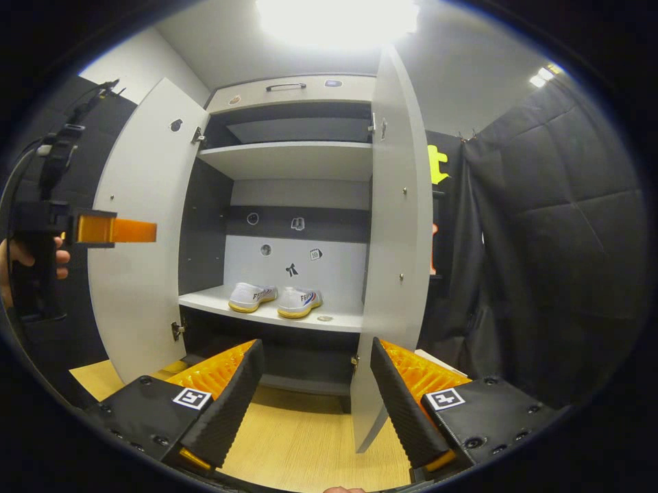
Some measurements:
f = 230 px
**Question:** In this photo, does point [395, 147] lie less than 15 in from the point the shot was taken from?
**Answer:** yes

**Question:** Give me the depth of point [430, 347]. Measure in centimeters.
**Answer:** 92.3 cm

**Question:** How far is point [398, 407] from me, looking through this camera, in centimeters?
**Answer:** 7.3 cm

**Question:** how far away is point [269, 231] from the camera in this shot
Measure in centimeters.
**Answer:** 72.0 cm

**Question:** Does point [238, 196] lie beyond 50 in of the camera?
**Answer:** no

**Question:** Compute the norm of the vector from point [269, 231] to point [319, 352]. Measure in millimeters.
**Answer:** 477 mm

